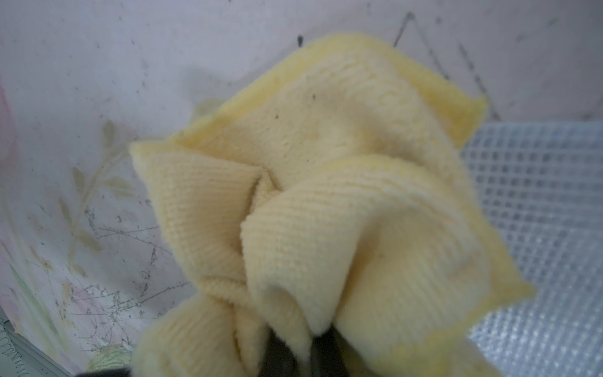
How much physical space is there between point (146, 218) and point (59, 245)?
13.3cm

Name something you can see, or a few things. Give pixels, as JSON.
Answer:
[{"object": "bunched yellow cloth", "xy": [326, 197]}]

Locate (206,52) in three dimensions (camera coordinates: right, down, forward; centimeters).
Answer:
(-3.9, -5.2, 8.8)

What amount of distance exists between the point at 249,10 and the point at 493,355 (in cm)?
15.3

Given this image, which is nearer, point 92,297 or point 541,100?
point 541,100

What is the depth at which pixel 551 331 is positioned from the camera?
0.08 m

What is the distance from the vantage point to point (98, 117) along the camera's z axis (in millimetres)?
122

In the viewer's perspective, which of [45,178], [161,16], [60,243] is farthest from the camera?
[60,243]

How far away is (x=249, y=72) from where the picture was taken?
0.278 ft

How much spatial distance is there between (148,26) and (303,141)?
0.09 meters

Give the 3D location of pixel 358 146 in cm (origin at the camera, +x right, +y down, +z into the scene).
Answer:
(1.6, -1.1, 6.3)

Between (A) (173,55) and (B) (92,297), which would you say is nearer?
(A) (173,55)

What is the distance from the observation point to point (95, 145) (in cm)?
13.0

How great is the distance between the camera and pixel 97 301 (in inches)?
7.74

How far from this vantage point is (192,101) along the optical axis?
0.10 meters

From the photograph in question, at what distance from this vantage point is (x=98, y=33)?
0.341ft

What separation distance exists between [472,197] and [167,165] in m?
0.09

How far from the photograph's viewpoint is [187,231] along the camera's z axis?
0.07m
